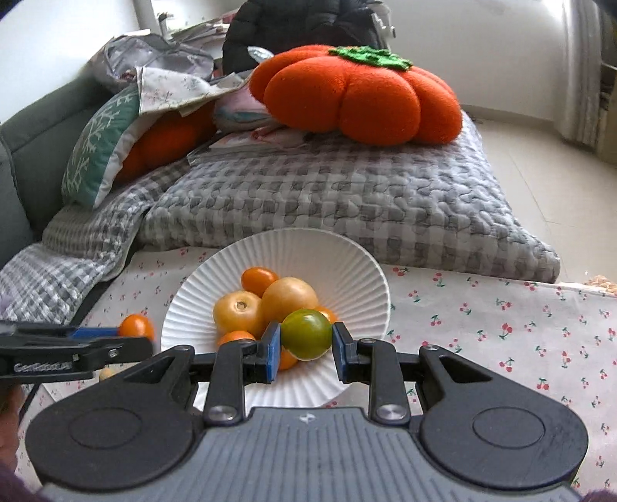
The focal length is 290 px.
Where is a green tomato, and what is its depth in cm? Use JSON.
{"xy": [305, 330], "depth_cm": 13.3}
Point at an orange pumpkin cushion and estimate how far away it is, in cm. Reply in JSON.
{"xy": [367, 93], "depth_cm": 31.8}
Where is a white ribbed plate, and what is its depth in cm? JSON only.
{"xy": [348, 281], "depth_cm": 26.2}
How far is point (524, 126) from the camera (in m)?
1.500
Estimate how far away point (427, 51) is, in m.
1.493
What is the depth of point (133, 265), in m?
0.414
